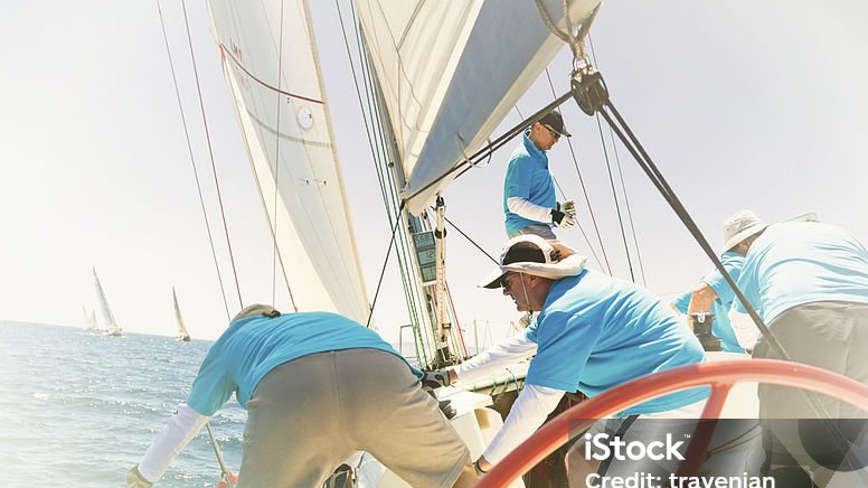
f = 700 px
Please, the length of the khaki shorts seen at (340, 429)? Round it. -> 0.5 m.
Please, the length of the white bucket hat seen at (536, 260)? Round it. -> 0.3 m.
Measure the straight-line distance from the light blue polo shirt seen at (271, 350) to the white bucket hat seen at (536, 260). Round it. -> 0.8 m.
